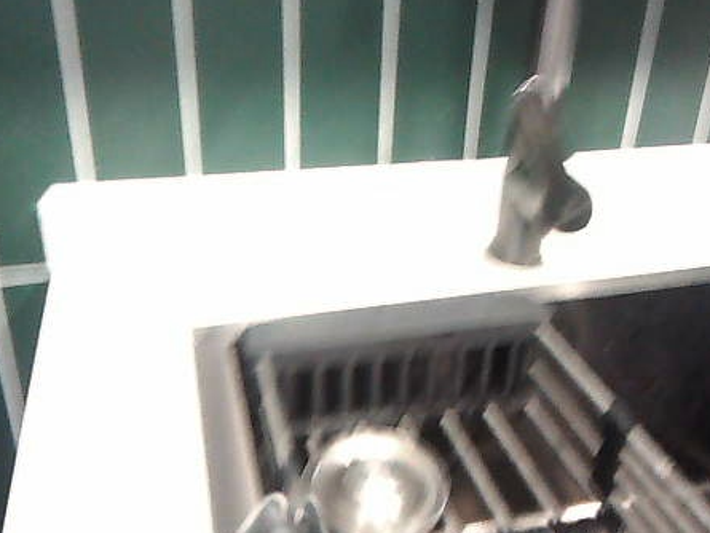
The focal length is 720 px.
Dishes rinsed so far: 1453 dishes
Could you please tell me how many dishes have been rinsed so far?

So far, 1453 dishes have been rinsed.

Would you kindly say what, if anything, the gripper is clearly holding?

Nothing that can be clearly seen

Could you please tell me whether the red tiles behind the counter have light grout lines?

The tiles behind the counter are green rather than red, and they do have light grout lines.

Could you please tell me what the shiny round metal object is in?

The sink

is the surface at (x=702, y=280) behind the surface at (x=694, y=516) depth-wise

yes

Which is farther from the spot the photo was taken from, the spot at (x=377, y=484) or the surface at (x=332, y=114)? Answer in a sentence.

Comparing the spot at (x=377, y=484) with the surface at (x=332, y=114), the object at greater depth is the surface at (x=332, y=114).

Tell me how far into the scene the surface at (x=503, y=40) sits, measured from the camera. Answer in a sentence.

The depth of the surface at (x=503, y=40) is 575 millimeters.

